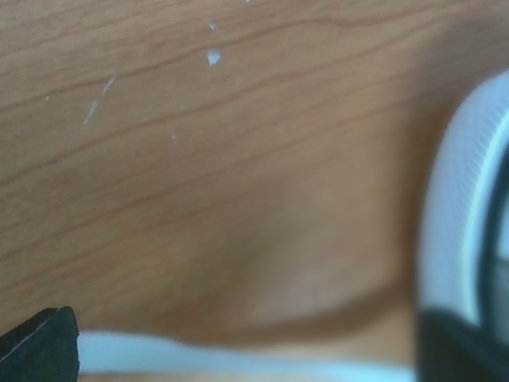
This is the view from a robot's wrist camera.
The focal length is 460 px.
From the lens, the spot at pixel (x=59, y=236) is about 12.2 cm away.
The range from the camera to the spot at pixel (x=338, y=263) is 14.0 cm.
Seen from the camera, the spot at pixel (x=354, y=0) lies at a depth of 14.6 cm.
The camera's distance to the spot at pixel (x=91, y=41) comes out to 12.6 cm.
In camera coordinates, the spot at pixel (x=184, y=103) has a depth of 13.2 cm.
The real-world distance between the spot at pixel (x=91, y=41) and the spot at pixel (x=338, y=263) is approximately 9.6 cm.
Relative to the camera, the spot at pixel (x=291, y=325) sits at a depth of 13.6 cm.
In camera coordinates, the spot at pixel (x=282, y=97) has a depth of 13.9 cm.
